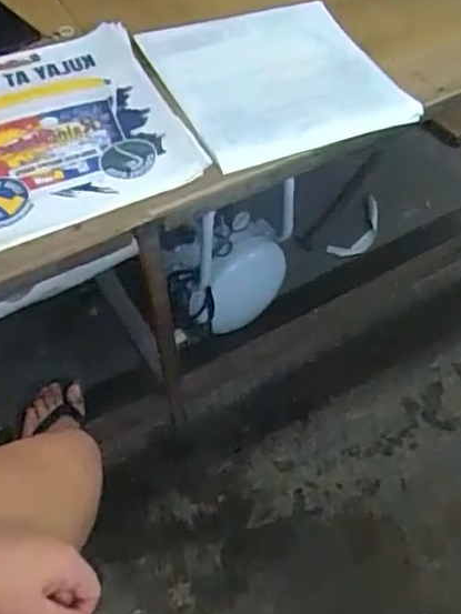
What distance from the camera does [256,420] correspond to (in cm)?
148.1

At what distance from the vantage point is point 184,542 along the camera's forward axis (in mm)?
1404

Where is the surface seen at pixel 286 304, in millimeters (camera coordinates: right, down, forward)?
(151, -10, 1890)

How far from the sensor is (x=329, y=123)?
95.0 cm

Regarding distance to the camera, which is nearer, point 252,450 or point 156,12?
point 156,12

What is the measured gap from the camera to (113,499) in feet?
4.685

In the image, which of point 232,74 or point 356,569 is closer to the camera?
point 232,74

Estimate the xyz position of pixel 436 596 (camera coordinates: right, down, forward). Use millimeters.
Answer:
(369, 510, 1310)

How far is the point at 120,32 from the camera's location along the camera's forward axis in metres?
1.045

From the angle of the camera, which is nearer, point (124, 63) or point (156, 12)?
point (124, 63)

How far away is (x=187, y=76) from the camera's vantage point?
98.4 centimetres

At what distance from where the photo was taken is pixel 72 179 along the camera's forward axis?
86.5 centimetres

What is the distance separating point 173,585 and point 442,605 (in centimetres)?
48.3

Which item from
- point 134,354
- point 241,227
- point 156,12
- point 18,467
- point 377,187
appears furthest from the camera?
point 377,187

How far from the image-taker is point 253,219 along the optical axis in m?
1.371

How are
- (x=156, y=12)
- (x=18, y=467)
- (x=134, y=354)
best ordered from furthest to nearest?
(x=134, y=354) → (x=156, y=12) → (x=18, y=467)

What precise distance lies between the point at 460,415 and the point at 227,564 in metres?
0.567

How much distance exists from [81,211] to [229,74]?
1.033ft

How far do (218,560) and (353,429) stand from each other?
36.9cm

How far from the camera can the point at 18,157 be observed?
0.901 metres

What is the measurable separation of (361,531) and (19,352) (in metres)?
0.820

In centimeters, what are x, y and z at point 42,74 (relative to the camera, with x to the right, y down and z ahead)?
(-28.2, -34.8, 101.0)

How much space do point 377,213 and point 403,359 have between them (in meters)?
0.465
